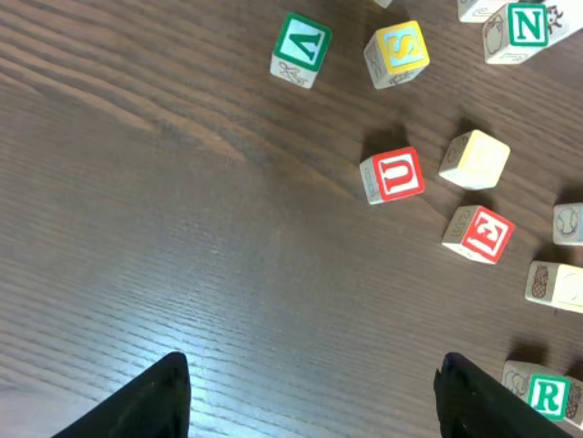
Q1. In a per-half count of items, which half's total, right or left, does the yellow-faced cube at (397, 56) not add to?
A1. left

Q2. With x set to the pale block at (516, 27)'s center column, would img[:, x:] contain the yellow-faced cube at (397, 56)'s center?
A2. no

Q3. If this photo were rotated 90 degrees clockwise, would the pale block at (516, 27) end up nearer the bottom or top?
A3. bottom

